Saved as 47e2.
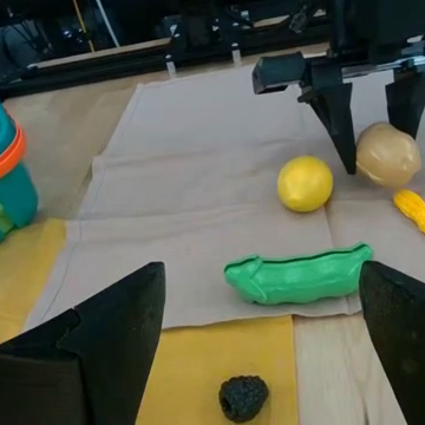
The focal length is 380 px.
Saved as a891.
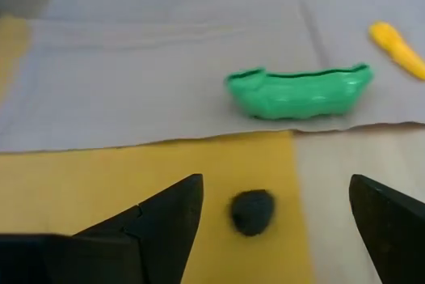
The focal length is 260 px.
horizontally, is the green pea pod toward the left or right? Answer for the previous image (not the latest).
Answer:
right
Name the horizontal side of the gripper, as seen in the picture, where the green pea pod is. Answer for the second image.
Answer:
right
